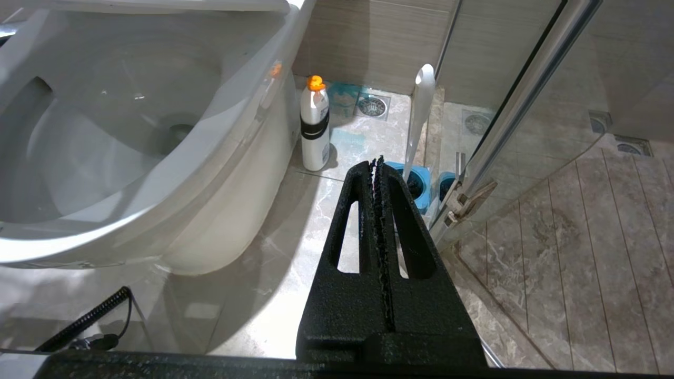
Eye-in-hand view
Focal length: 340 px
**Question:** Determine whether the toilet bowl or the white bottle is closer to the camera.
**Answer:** the toilet bowl

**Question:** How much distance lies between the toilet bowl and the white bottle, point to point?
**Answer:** approx. 378 mm

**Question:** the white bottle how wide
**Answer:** approx. 58 mm

